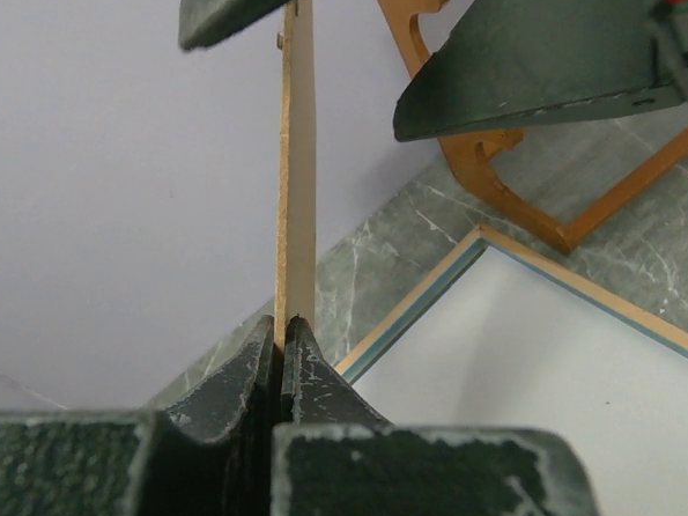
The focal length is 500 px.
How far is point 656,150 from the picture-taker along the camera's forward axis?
564mm

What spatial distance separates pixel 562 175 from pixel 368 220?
0.811 ft

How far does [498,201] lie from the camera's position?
58.6 centimetres

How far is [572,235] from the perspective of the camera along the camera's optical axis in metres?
0.522

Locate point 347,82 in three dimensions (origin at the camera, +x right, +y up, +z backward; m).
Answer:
(0.003, 0.205, -0.590)

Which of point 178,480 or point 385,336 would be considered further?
point 385,336

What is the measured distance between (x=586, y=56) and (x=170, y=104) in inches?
18.02

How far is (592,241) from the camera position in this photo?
536 mm

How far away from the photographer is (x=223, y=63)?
0.514 m

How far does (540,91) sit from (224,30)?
3.54 inches

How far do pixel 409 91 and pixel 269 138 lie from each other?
0.435m

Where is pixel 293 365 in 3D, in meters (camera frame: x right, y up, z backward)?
(-0.011, -0.022, -0.102)

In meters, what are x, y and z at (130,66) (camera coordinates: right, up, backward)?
(-0.209, 0.187, -0.474)

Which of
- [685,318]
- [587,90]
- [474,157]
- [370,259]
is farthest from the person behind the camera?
[370,259]

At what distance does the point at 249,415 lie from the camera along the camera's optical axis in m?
0.076

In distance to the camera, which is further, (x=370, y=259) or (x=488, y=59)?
(x=370, y=259)

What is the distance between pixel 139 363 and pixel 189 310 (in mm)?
105

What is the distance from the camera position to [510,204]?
0.565 m

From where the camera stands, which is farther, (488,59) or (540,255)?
(540,255)

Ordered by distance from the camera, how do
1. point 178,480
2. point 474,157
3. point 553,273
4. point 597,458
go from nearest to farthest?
1. point 178,480
2. point 597,458
3. point 553,273
4. point 474,157

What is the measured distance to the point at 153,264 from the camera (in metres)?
0.597

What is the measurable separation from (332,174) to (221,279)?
7.91 inches

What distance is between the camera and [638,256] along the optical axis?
0.506 meters
